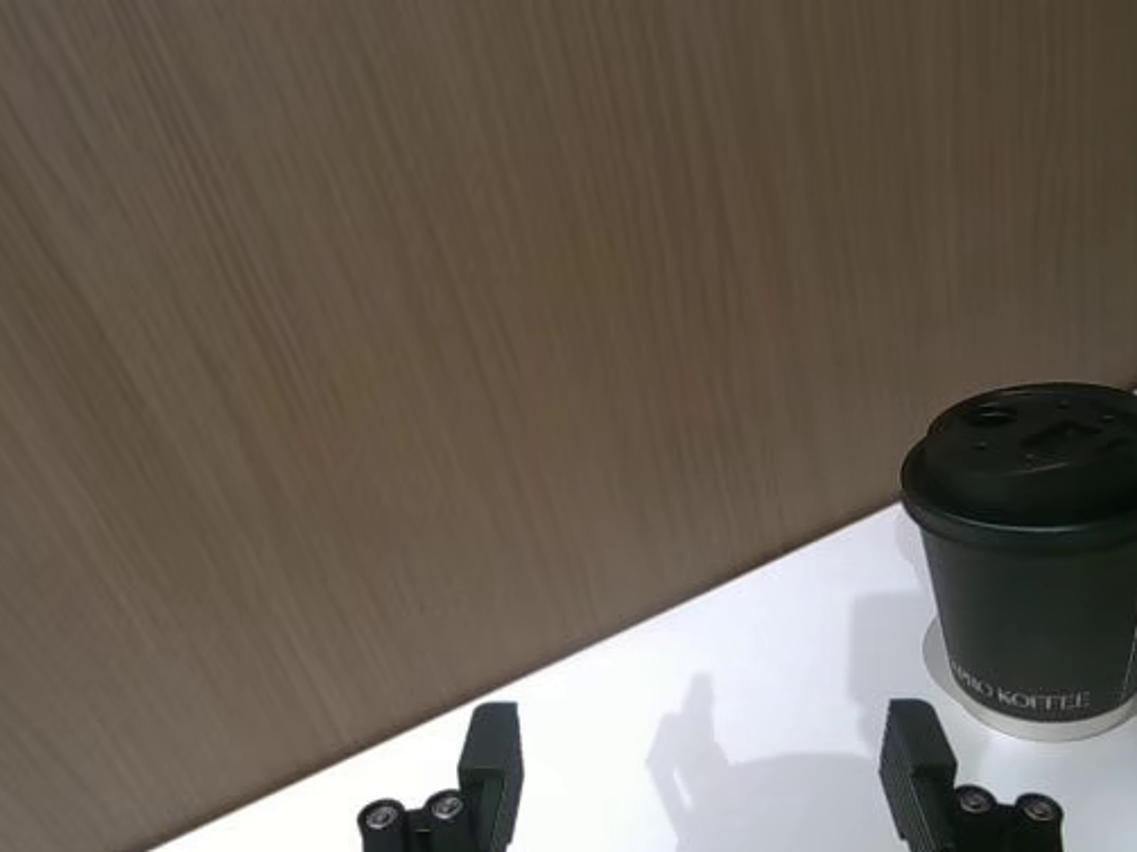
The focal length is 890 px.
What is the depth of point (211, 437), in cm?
31.1
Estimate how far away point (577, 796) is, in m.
0.33
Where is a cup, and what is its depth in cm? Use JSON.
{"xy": [1047, 491], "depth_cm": 25.4}
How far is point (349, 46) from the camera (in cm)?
28.7
